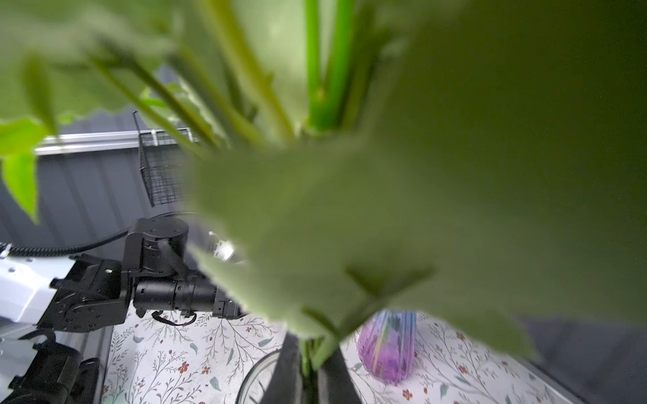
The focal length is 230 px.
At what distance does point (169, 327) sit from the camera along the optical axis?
20.43 inches

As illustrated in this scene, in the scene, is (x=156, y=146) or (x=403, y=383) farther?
(x=156, y=146)

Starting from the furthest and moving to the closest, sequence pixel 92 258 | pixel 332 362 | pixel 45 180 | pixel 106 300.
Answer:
pixel 45 180, pixel 92 258, pixel 106 300, pixel 332 362

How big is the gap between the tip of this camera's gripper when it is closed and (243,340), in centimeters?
49.0

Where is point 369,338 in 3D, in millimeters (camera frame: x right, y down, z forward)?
(111, 256, 434)

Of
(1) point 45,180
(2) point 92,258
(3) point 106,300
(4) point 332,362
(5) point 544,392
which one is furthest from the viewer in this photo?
(1) point 45,180

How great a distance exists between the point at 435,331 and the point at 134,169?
793 millimetres

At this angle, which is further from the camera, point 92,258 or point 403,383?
point 403,383

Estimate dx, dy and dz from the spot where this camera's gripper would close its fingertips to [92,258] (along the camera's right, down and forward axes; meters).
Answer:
(-0.303, 0.030, 0.221)

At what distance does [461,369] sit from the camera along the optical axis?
448 millimetres

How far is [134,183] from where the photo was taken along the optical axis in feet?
1.821

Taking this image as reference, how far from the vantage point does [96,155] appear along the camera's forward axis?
501mm

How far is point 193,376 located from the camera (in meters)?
0.432

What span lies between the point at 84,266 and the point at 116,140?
1.024 feet

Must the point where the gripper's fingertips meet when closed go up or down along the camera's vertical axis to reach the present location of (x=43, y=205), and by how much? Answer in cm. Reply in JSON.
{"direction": "up", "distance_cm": 3.3}

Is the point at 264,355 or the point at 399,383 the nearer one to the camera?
the point at 399,383

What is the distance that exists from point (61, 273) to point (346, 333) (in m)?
0.384

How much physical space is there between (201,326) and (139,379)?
0.126m

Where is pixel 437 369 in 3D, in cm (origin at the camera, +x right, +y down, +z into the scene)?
(25.0, 32.1, 44.9)

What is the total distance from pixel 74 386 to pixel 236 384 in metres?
0.276

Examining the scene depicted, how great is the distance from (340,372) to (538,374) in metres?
0.648

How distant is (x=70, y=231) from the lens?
0.523 meters

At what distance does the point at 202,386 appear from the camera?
41.6 centimetres

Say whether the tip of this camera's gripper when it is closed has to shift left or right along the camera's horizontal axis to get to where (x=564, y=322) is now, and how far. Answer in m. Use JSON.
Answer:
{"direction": "right", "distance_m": 0.472}

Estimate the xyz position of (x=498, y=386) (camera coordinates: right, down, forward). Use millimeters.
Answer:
(350, 333, 424)

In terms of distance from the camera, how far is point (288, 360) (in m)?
0.068

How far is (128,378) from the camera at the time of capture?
42.7 cm
